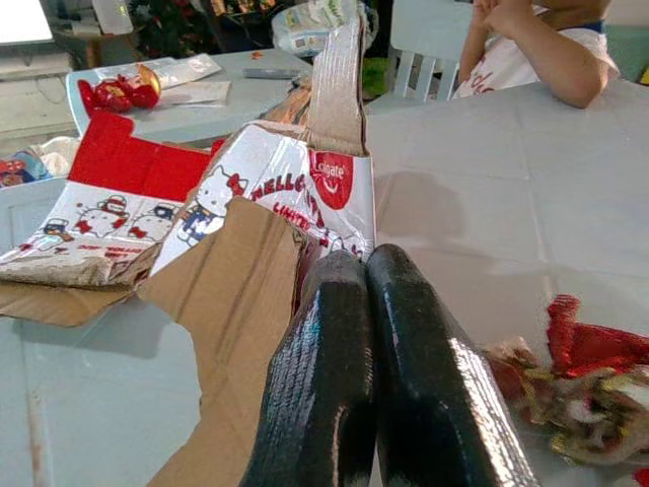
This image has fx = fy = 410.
The nearer to the camera, of the point at (477,178) and the point at (215,394), is the point at (215,394).
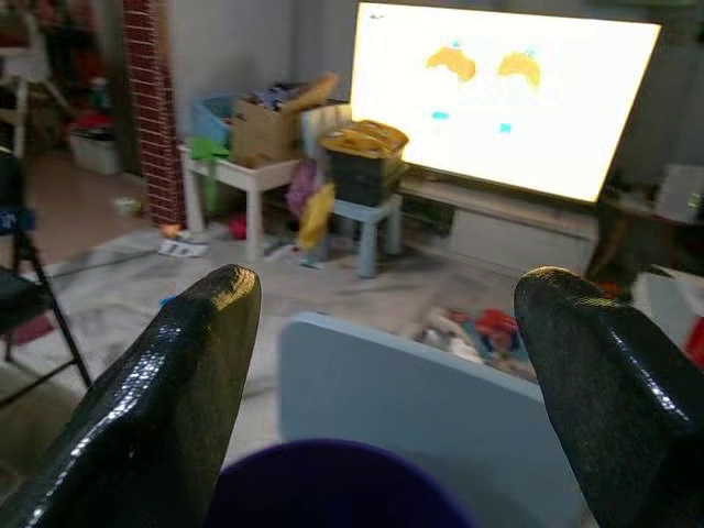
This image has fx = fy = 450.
The nearer to the camera, of the point at (45,309) and the point at (295,376), is the point at (295,376).
